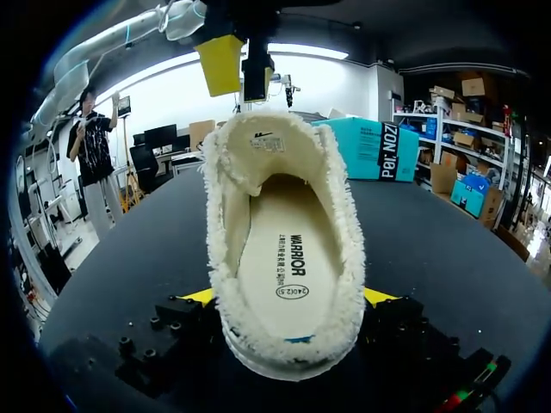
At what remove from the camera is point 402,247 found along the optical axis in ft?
0.54

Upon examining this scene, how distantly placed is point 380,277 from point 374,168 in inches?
13.31

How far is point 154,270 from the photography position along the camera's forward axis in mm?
129

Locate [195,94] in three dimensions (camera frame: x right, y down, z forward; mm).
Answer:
(-1671, -2273, 2378)

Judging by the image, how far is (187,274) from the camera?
0.431ft

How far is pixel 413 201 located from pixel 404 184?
144 mm

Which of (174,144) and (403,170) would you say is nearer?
(403,170)

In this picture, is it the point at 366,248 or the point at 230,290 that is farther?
the point at 366,248

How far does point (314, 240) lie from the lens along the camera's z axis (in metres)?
0.13

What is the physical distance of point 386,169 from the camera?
0.39 meters

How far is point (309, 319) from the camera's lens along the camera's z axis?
0.07m

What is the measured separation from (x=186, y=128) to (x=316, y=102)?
2.39m

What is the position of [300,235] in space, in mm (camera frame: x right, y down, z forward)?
(10, 12, 136)

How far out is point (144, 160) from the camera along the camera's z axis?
68.09 inches

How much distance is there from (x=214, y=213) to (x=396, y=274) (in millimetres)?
147

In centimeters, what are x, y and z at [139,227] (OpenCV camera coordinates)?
(-21.6, 1.2, 19.8)

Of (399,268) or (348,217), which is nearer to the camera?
(348,217)

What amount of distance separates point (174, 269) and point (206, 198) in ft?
0.60

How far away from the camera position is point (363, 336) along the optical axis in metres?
0.07

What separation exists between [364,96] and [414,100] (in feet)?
3.21

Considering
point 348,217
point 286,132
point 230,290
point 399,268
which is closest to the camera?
point 230,290

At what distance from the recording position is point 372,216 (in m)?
0.23

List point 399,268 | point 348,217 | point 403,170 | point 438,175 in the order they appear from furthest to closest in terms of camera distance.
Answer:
point 438,175
point 403,170
point 399,268
point 348,217
